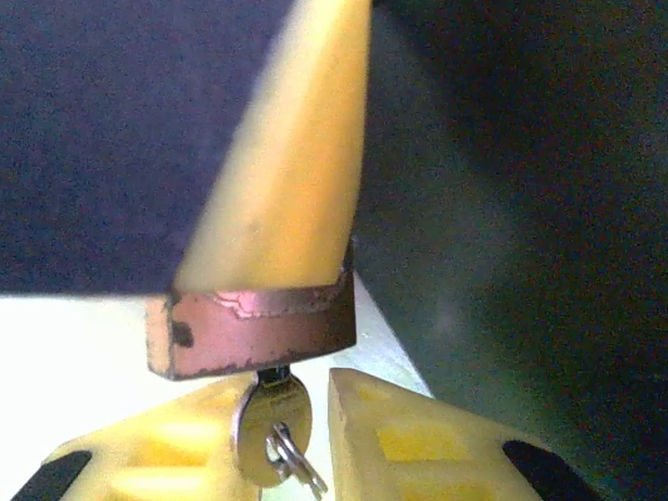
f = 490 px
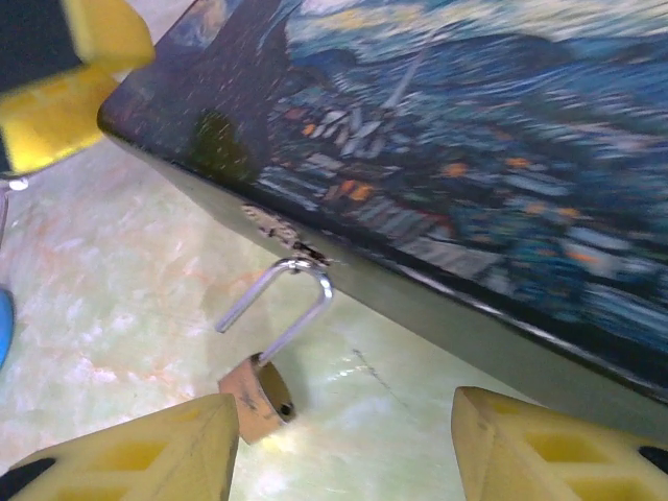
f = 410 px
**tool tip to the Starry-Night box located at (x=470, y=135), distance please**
around 2.8 inches

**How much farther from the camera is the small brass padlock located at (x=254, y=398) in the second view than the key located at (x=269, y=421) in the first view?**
3.7 inches

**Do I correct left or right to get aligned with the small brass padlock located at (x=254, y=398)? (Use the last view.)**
left

